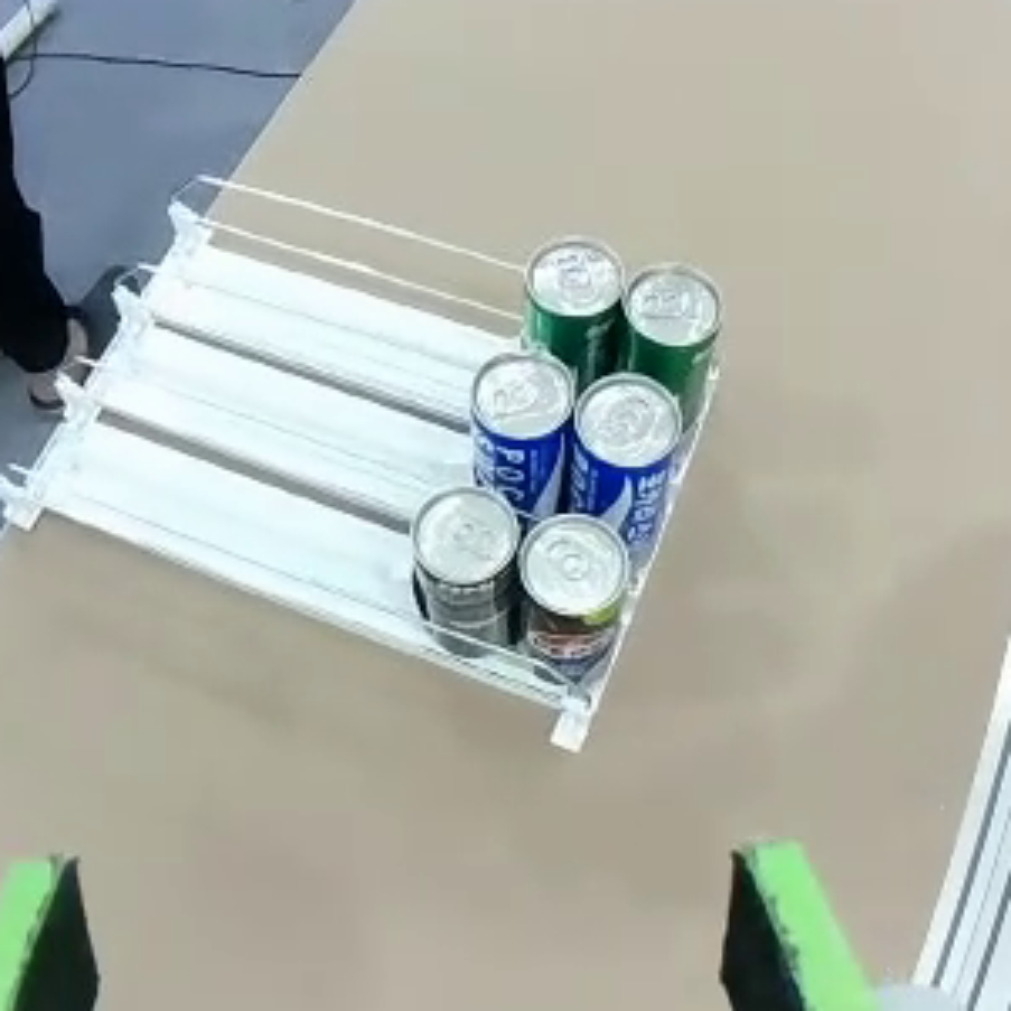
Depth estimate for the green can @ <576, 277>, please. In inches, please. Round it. approx. 24 inches
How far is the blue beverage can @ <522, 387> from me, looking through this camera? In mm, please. approx. 586 millimetres
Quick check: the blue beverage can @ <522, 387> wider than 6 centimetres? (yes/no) no
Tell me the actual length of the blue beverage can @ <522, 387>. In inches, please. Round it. approx. 3 inches
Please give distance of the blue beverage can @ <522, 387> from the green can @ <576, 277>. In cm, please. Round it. approx. 7 centimetres
